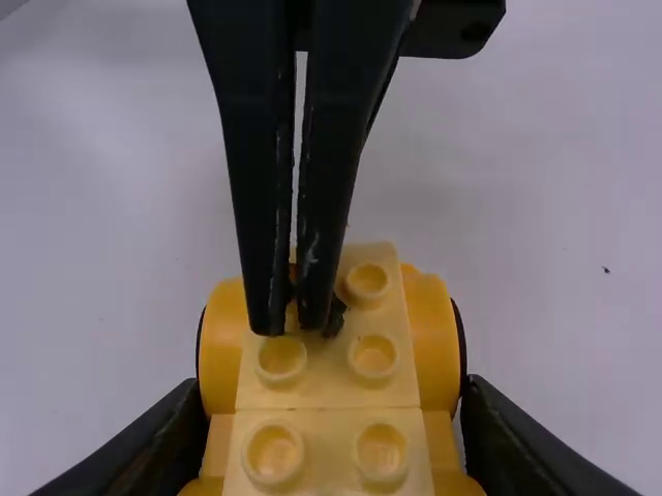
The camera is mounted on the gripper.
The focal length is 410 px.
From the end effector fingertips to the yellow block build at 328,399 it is 2.9 centimeters.
